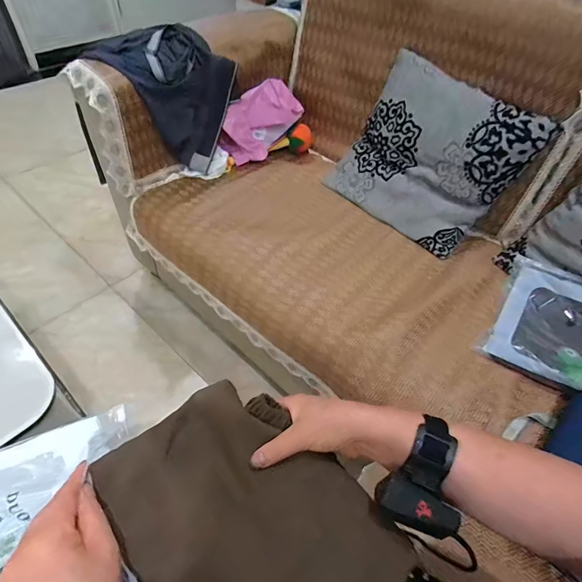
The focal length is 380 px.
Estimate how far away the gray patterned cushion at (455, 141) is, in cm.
85.0
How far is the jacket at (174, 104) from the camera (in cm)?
91.8
